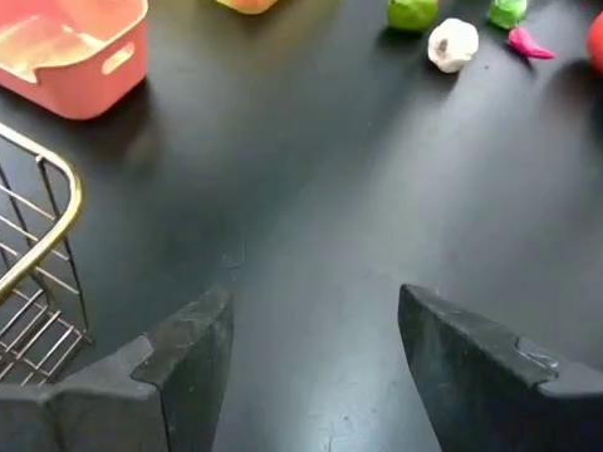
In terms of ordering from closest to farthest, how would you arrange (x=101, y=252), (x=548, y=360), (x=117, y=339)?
(x=548, y=360) → (x=117, y=339) → (x=101, y=252)

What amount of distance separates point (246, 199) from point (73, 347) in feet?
0.466

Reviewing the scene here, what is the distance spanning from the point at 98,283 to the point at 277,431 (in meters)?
0.136

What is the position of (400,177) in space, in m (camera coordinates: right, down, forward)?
(0.076, -0.037, 0.319)

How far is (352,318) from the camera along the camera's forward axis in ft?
0.830

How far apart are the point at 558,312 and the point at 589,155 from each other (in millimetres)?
168

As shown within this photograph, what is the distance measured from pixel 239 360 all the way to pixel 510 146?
28.9 cm

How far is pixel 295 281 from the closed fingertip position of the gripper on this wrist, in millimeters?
152

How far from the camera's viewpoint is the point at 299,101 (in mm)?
350

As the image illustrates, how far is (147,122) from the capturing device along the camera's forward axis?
1.027ft

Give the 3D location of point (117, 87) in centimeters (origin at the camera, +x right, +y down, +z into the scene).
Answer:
(-14.0, -10.5, 30.1)

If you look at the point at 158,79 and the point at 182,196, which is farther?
the point at 158,79

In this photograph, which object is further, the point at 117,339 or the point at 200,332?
the point at 117,339

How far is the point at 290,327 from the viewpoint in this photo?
24.4cm

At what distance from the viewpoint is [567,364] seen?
65mm

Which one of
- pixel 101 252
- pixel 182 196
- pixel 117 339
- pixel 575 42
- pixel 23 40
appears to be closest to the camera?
pixel 117 339

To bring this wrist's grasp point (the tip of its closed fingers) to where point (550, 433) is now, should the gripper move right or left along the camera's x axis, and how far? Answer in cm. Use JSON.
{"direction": "right", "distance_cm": 2.9}

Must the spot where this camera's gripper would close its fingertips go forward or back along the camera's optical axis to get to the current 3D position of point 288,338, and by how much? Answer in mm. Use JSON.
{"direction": "forward", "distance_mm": 130}

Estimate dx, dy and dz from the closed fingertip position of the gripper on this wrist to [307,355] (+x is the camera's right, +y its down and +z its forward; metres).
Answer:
(-0.002, 0.056, 0.127)

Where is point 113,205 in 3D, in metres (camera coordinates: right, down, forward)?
(-0.128, -0.014, 0.270)

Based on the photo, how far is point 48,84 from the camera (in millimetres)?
262

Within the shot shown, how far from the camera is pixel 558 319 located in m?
0.274

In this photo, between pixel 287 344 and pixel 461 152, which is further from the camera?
pixel 461 152

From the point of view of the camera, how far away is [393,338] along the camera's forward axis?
0.821 ft

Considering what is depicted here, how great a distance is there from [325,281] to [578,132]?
0.289 metres

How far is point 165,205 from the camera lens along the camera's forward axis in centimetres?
27.6

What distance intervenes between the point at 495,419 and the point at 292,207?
0.232 m
